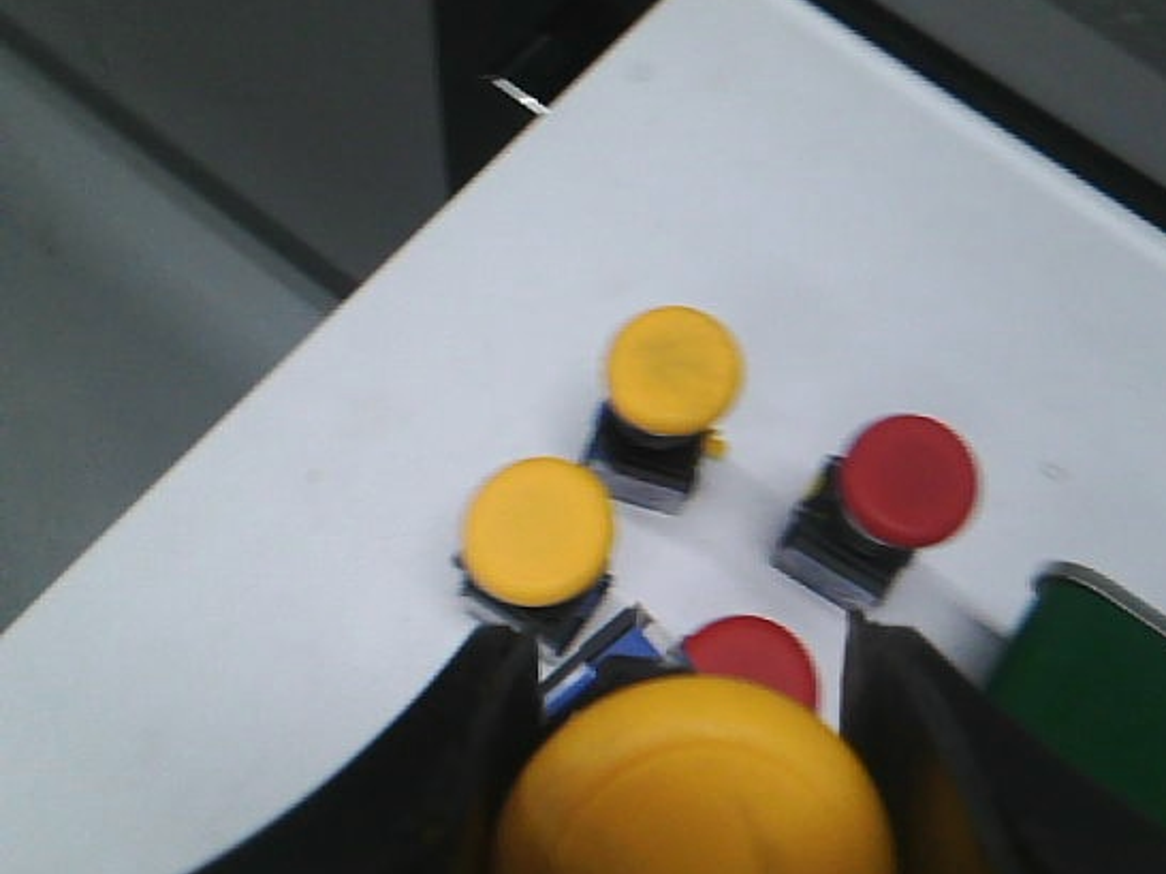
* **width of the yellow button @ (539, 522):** 3.6 cm
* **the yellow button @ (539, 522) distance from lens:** 25.6 cm
